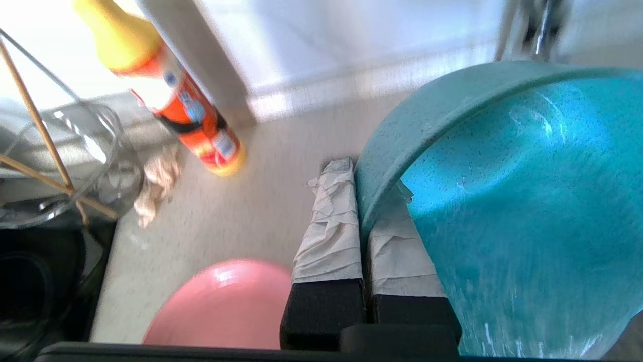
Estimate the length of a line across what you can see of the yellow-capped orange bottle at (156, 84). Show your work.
Real size ≈ 5.7 cm
Edges: (141, 100), (179, 62)
Size in pixels = sqrt((179 - 141)^2 + (100 - 62)^2) = 54 px
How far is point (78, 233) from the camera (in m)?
0.457
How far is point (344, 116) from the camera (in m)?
0.468
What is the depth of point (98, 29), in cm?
28.7
